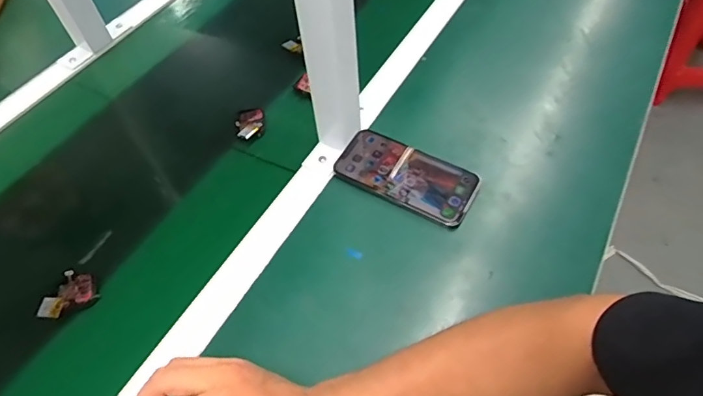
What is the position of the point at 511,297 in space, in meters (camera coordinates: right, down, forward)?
(0.153, 0.095, 0.453)

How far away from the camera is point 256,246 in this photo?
0.530 m

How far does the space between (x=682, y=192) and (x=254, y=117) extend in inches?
46.15

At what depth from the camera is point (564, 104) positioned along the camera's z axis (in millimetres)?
580

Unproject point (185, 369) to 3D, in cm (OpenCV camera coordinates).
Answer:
(-11.5, 11.9, 33.4)

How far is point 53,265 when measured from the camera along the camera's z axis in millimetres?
1058

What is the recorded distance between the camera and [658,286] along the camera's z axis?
115.7 cm

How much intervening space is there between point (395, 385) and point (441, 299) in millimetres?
128

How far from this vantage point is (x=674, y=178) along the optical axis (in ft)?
4.150

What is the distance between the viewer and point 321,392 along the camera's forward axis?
1.193 ft

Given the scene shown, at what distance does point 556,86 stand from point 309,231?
36.3 centimetres

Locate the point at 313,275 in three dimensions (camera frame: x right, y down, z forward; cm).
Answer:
(-3.8, 7.8, 48.3)

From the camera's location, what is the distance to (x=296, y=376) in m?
0.445

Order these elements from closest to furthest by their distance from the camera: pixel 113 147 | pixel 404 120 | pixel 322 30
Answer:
pixel 322 30, pixel 404 120, pixel 113 147

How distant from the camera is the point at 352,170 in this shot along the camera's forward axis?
546 millimetres

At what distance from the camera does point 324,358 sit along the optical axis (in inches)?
17.68

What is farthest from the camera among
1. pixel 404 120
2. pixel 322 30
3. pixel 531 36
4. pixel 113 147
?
pixel 113 147

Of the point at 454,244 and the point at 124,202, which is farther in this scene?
the point at 124,202

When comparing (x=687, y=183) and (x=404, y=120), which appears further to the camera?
(x=687, y=183)

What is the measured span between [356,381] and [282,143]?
1.041 ft

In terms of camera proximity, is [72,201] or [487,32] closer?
[487,32]

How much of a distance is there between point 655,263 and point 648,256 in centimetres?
2.6

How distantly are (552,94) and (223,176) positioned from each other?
418mm
